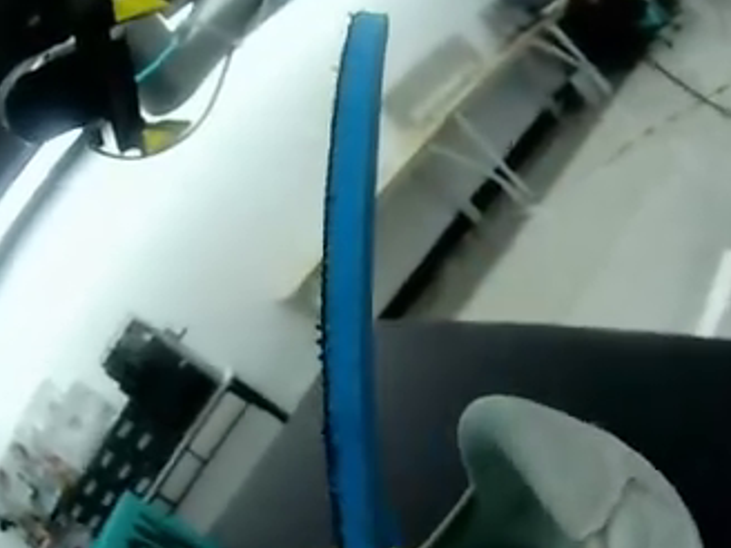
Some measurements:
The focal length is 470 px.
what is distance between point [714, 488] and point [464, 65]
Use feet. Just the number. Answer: 12.3
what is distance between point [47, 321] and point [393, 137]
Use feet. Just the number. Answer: 8.5
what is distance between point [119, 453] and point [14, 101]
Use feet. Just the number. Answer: 8.3
